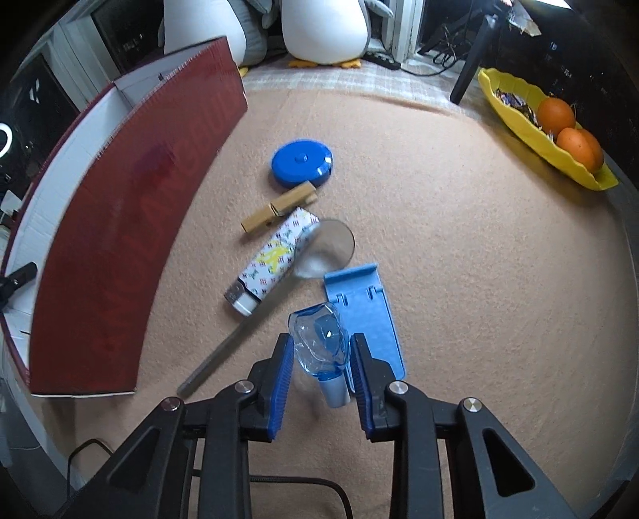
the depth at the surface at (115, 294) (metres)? 0.121
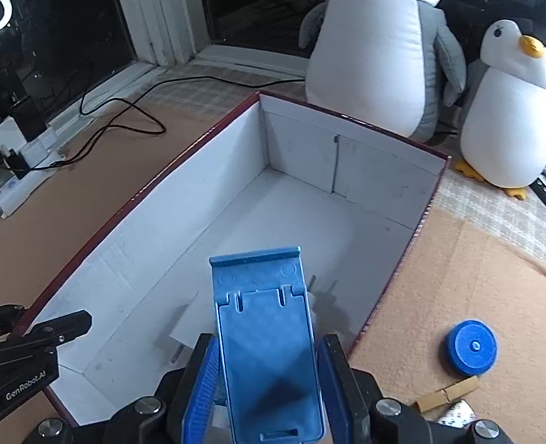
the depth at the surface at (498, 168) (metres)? 0.327
